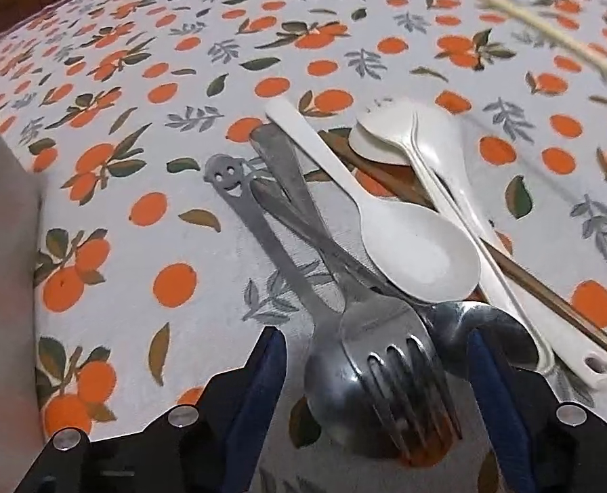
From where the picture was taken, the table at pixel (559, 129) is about 19.0 cm away.
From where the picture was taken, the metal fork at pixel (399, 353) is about 12.3 cm away.
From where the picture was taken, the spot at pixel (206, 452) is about 7.5 cm away.
